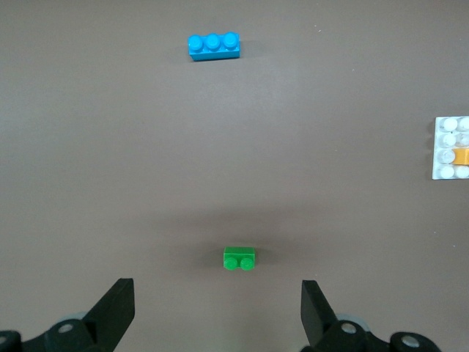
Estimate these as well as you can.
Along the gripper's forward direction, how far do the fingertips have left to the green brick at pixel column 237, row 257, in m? 0.393 meters
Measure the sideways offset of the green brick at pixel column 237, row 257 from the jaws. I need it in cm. 1.0 centimeters to the right
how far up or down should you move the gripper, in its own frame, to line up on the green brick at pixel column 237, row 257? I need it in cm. 12.8 centimeters down
